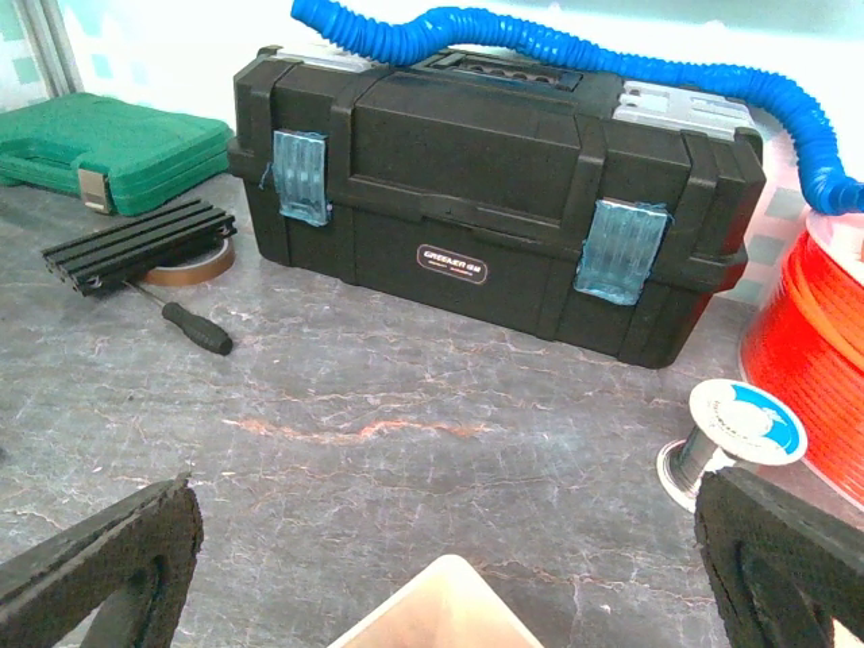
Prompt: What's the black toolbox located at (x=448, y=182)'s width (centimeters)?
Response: 22.3 centimeters, roughly.

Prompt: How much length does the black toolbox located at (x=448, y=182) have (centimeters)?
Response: It's 38.7 centimeters long.

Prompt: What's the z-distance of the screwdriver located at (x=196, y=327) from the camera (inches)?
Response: It's 15.8 inches away.

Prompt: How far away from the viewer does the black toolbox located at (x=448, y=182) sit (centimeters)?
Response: Close to 38.2 centimeters.

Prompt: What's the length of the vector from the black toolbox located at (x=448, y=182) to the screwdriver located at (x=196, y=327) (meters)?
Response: Straight line: 0.221 meters.

